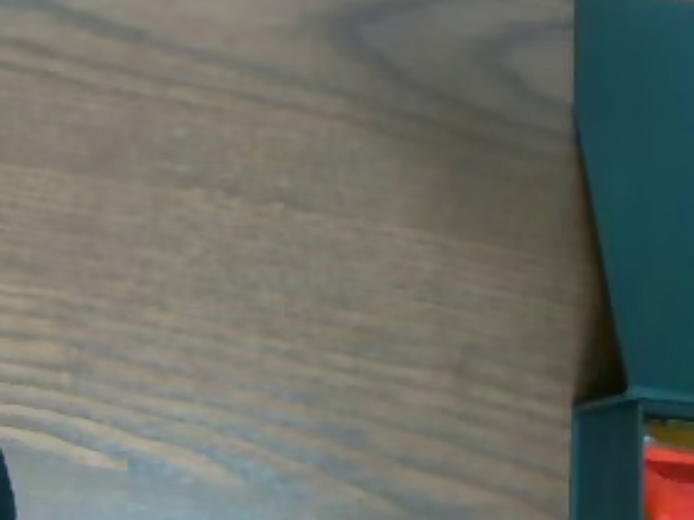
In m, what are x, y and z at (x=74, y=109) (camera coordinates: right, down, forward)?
(-0.150, -0.083, 0.437)

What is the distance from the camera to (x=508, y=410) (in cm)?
40.5

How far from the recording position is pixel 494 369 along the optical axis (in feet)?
1.344

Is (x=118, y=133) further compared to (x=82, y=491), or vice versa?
(x=118, y=133)

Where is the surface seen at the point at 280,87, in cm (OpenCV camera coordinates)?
(-3.7, -9.7, 44.3)

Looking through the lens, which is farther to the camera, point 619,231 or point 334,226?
point 334,226

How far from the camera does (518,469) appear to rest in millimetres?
399

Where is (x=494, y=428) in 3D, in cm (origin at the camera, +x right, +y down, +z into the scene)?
(7.4, 8.3, 40.3)

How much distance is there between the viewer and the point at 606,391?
40.8cm

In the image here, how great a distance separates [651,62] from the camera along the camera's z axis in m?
0.450

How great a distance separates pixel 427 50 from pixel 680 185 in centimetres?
15.7

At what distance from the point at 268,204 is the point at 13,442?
0.560ft

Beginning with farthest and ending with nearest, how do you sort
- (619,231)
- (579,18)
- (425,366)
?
(579,18) > (425,366) > (619,231)

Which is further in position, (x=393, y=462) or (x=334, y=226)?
(x=334, y=226)

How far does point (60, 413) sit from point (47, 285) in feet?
0.212

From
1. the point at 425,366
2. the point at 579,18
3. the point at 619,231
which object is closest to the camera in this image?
the point at 619,231

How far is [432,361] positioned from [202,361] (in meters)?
0.116

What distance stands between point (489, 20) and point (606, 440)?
242mm

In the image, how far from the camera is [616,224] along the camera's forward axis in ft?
1.272

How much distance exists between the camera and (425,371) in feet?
1.340

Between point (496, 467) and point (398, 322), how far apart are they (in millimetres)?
86

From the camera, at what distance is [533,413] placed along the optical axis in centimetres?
40.5

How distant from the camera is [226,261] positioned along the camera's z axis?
16.51 inches
